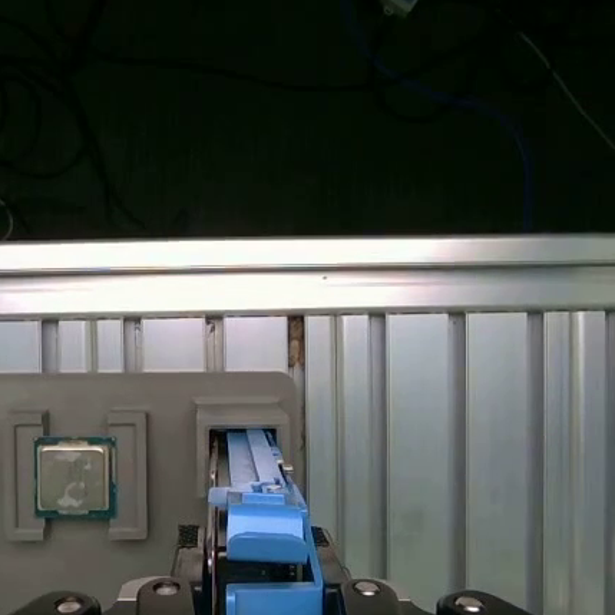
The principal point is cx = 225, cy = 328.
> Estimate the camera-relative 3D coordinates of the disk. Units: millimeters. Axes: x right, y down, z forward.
(8, 46, 130)
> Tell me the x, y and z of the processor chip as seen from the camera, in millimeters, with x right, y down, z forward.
(-69, 68, 256)
